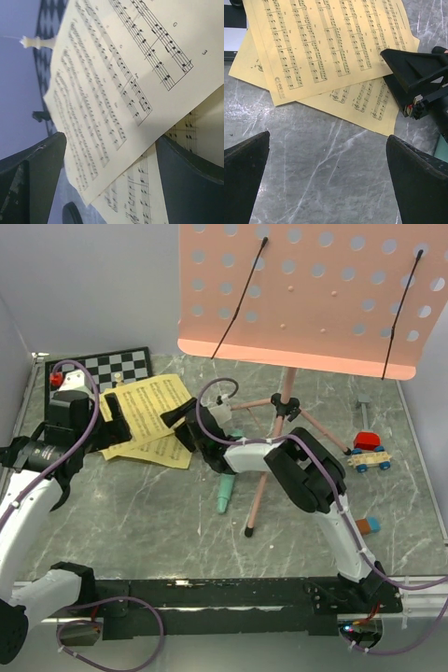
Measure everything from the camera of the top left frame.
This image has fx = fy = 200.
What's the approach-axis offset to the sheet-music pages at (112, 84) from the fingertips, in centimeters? About 5.8 cm, forward only.
